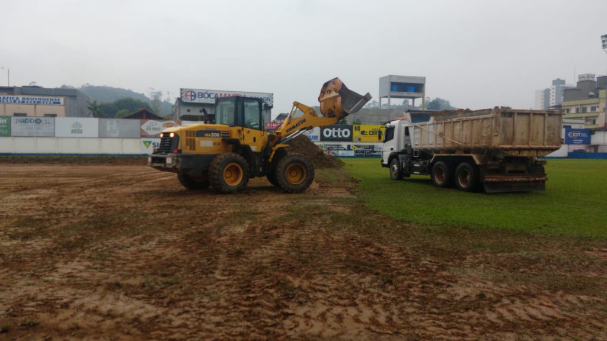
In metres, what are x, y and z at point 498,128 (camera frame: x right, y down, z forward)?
(5.94, -1.29, 12.73)

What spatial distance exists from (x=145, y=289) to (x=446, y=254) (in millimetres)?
4132

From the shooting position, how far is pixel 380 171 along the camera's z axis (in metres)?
24.6

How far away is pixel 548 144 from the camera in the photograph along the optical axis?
13.3 meters

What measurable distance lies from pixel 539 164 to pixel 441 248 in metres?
9.21

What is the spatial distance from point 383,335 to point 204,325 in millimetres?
1547

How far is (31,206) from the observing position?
10117 mm

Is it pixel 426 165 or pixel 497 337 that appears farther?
pixel 426 165

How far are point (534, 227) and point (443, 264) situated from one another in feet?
11.6

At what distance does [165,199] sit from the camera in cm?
1182

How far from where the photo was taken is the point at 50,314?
3.87 metres

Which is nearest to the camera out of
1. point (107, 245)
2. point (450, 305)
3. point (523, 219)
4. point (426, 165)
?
point (450, 305)

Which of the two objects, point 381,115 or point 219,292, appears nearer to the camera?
point 219,292

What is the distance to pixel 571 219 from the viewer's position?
878cm

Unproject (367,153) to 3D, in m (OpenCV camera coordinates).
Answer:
(7.09, -1.88, 46.59)

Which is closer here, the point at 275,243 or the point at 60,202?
the point at 275,243

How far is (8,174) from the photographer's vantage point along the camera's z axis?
66.5 ft

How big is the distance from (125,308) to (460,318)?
319 centimetres

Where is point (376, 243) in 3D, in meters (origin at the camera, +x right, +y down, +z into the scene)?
(1.17, 1.17, 6.78)

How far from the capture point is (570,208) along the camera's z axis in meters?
10.4

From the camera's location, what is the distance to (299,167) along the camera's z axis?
13.8 meters

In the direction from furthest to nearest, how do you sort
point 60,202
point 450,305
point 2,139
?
point 2,139, point 60,202, point 450,305

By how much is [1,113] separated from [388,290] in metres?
76.9
